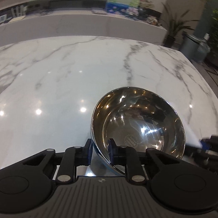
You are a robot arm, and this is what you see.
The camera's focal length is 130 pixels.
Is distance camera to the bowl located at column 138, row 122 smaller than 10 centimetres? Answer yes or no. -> No
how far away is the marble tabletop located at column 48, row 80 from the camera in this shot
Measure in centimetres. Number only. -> 25.2
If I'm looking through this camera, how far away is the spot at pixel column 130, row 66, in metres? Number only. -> 0.338
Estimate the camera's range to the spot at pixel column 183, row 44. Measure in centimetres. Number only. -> 136.2
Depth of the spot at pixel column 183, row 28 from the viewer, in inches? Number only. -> 45.9
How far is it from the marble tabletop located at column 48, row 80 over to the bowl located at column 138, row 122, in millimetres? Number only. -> 207
